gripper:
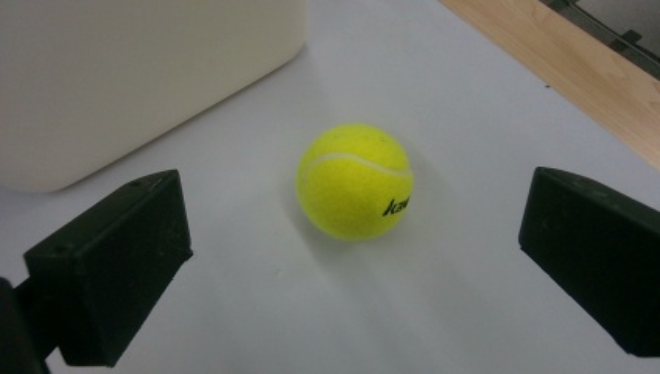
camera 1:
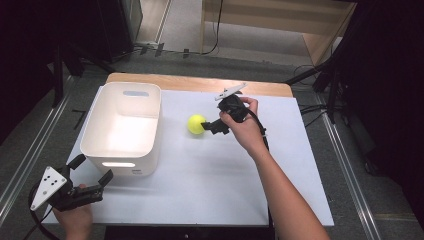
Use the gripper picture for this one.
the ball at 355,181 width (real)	6 centimeters
